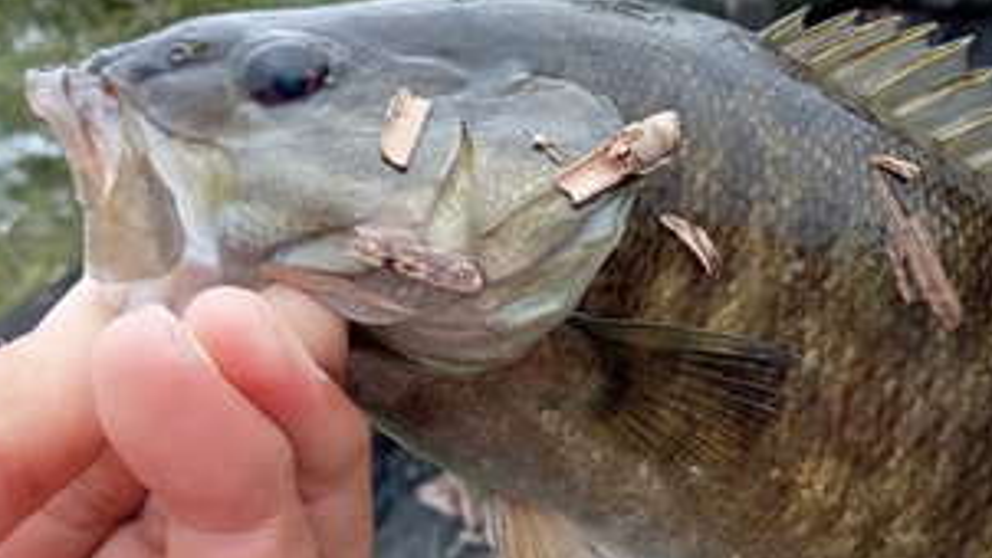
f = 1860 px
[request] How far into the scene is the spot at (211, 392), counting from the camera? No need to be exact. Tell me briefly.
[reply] I'd say 22 centimeters.
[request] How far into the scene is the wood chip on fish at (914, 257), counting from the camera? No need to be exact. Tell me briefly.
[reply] I'd say 27 centimeters.
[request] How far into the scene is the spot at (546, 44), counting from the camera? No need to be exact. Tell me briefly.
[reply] I'd say 26 centimeters.
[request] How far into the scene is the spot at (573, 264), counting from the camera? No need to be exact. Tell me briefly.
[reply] I'd say 25 centimeters.
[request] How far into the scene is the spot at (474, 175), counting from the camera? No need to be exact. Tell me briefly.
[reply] I'd say 25 centimeters.
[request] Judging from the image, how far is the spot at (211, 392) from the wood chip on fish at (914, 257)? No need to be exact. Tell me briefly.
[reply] Best guess: 10 centimeters.
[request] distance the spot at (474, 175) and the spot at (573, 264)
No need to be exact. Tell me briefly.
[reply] I get 2 centimeters.
